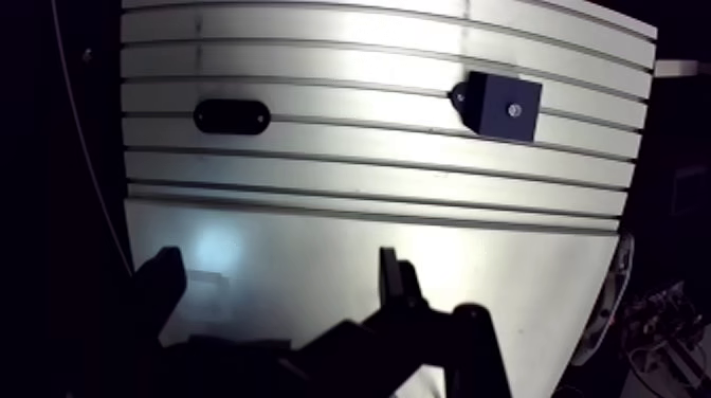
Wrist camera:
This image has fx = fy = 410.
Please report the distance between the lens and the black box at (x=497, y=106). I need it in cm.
~44.1 centimetres

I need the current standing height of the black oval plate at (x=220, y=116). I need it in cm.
~2.3 centimetres

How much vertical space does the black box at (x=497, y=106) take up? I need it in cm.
~7.7 centimetres

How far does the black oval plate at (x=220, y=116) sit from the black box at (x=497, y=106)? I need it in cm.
~34.2 centimetres

